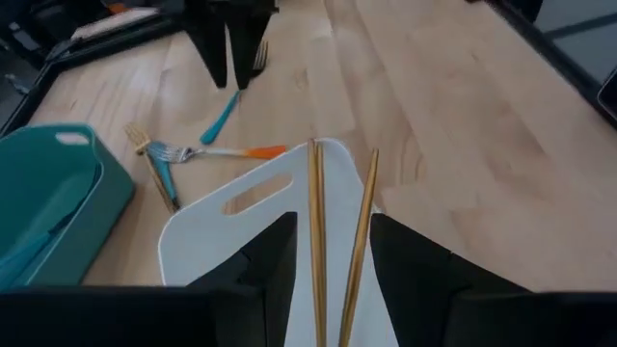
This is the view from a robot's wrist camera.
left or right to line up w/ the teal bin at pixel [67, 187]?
left
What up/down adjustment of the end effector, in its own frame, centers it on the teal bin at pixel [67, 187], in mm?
down: 89
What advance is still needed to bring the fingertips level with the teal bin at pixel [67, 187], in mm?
259
